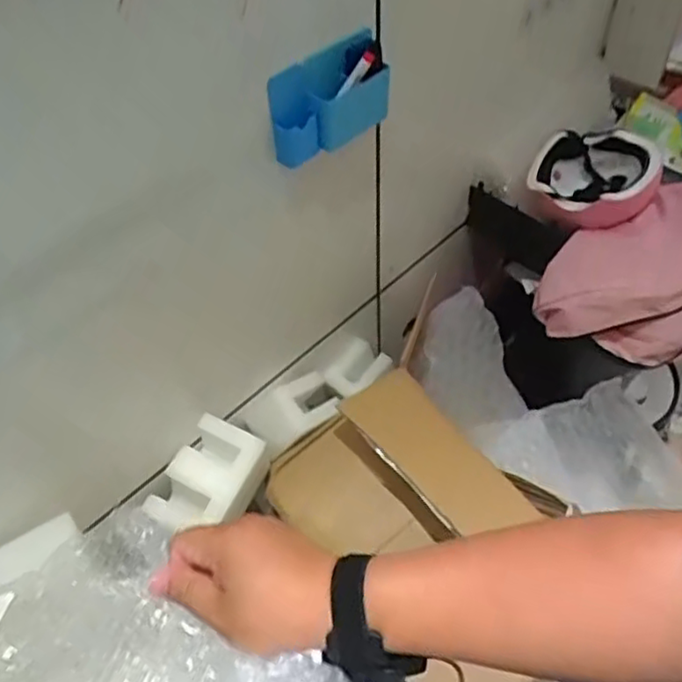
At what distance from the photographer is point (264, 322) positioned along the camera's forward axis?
1122mm

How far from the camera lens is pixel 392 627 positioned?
0.402m

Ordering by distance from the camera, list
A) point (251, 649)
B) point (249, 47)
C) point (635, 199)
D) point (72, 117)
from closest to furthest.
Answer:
point (251, 649)
point (249, 47)
point (72, 117)
point (635, 199)

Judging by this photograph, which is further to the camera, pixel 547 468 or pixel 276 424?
pixel 547 468

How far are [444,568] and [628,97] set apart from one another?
148.9cm

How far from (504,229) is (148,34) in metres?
0.737

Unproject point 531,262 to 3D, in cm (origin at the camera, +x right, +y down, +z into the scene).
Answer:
(37.1, -15.3, 131.4)

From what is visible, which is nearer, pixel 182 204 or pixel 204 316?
pixel 182 204

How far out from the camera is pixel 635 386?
145.3 cm

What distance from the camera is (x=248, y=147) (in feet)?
2.883

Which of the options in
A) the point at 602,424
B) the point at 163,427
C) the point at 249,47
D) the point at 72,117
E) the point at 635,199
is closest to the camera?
the point at 249,47

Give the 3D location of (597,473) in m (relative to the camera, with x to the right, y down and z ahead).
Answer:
(0.501, 0.259, 1.319)

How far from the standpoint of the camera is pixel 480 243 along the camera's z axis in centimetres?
135.1

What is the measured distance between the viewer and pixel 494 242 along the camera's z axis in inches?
52.32

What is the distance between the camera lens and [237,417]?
1135mm

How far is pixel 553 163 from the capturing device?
4.023ft

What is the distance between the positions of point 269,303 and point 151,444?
1.127 feet

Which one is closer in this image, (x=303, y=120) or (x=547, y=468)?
(x=303, y=120)

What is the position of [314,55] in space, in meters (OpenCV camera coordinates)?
(-0.032, -0.342, 0.809)

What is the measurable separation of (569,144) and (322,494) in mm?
751

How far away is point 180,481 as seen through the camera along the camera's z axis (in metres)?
0.987

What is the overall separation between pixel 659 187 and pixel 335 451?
2.188 ft

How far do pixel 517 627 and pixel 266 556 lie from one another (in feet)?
0.519
